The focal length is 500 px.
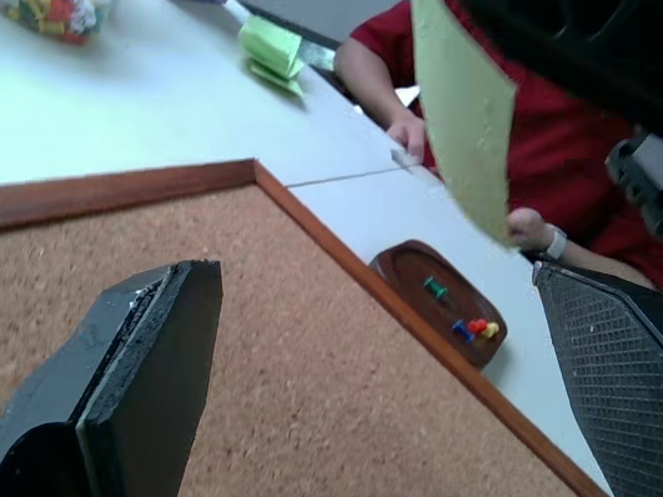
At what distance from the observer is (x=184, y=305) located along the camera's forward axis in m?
0.078

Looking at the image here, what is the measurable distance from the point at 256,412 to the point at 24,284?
87 millimetres

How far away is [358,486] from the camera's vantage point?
0.173m

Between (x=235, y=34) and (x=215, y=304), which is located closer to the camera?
(x=215, y=304)

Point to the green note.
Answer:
[460,100]

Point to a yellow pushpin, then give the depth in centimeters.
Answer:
(492, 330), 34.3 centimeters

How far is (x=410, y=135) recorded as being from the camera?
681 millimetres

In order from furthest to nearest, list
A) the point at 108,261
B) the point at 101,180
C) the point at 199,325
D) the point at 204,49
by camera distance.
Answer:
the point at 204,49
the point at 101,180
the point at 108,261
the point at 199,325

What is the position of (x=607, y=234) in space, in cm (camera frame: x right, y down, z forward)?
(43.8, -2.3, 78.4)

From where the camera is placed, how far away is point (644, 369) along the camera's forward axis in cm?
6.8

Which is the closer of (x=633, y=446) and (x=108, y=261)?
(x=633, y=446)

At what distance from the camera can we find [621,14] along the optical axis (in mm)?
74

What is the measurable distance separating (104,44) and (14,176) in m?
0.195

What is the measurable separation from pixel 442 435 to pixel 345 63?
726 millimetres

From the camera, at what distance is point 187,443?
0.258ft

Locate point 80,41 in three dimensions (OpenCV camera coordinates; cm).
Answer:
(-17.2, -14.2, 32.9)

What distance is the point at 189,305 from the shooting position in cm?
8.0

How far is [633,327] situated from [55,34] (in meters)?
0.363

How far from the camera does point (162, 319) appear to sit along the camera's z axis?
0.227 ft
